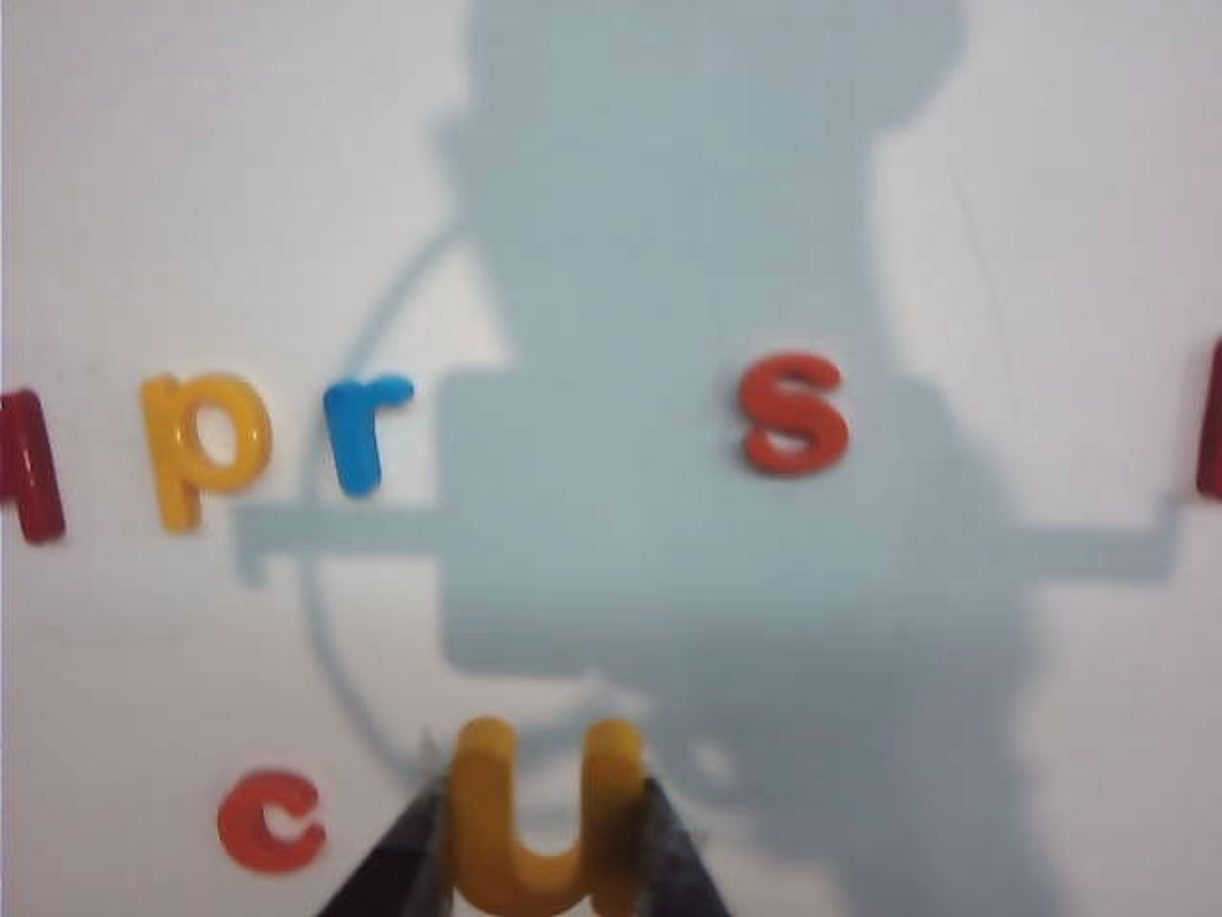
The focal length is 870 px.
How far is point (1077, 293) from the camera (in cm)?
15.9
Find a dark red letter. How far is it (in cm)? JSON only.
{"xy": [787, 411], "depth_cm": 16.2}
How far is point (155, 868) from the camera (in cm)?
20.2
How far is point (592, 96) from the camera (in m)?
0.16
